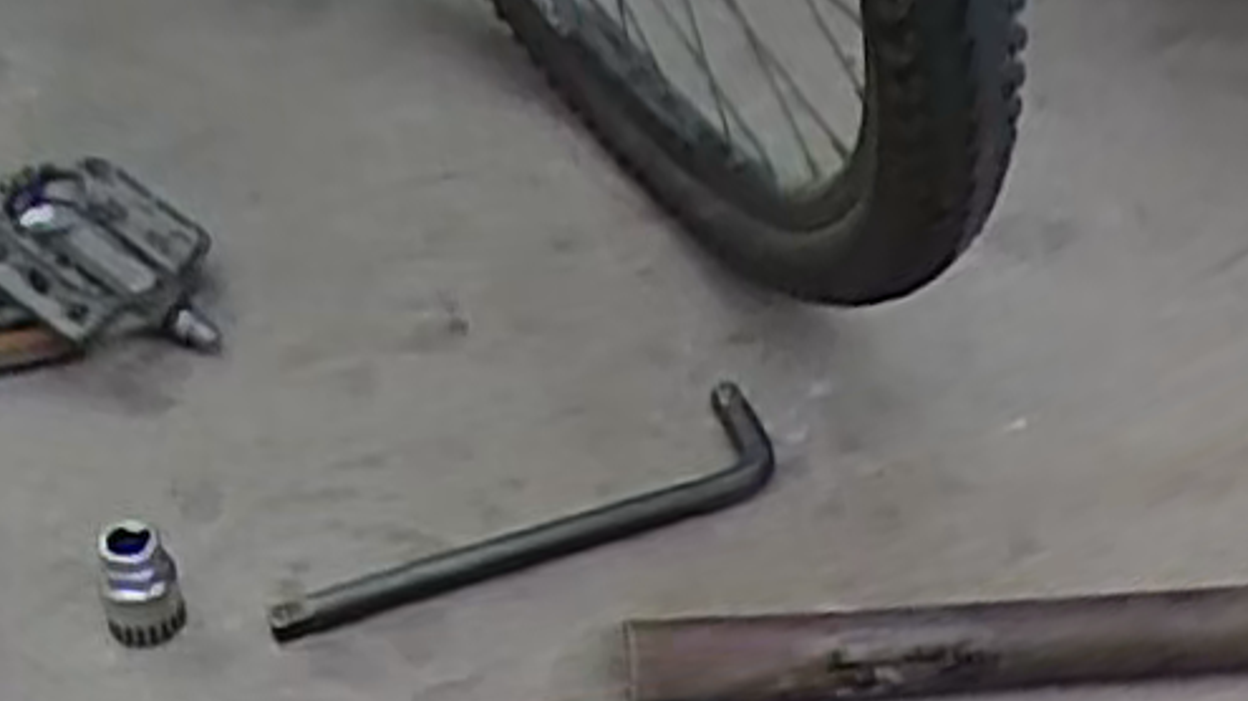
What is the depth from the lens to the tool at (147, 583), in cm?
70.9
